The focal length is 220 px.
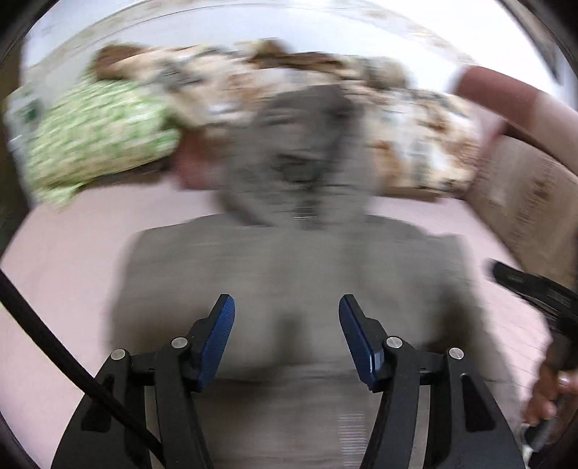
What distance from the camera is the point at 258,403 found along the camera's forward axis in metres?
0.160

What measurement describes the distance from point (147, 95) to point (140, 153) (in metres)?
0.122

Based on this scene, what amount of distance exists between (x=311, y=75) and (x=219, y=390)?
23.61 inches

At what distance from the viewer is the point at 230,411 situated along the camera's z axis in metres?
0.149

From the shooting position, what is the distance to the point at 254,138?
1.058 feet

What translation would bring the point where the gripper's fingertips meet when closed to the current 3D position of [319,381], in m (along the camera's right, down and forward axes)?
(0.031, 0.102, 0.054)

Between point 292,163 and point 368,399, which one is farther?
point 292,163

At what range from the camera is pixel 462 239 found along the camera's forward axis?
420 mm

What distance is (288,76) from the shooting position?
41.7cm

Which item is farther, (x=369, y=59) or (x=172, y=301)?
(x=369, y=59)

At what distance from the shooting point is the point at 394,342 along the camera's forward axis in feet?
0.238

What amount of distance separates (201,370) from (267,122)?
36.3 cm

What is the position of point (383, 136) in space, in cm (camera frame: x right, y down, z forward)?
(22.1, -24.0, 43.9)

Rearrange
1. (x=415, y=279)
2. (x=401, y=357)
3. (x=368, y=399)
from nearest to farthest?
(x=401, y=357)
(x=368, y=399)
(x=415, y=279)

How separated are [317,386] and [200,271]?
0.548 feet

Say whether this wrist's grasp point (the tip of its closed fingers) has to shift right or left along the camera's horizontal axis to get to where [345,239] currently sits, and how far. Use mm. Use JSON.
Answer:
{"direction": "right", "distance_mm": 87}

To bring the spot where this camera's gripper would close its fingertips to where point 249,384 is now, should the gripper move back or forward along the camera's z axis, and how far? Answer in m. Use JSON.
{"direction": "forward", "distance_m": 0.040}

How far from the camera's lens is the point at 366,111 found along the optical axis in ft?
1.436

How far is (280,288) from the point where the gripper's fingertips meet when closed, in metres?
0.104

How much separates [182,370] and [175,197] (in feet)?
1.468

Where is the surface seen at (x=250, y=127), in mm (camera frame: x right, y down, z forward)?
(-59, -180, 318)

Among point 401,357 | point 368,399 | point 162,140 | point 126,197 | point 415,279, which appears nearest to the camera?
point 401,357

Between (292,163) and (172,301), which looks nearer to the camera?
(172,301)

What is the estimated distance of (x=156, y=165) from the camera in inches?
18.20

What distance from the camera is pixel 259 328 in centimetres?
20.2

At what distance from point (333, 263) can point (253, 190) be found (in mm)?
171

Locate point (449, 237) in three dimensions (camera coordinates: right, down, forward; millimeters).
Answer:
(277, -6, 308)
